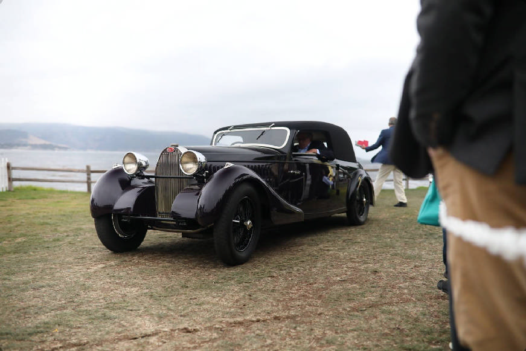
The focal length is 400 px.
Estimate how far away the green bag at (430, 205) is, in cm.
197.0
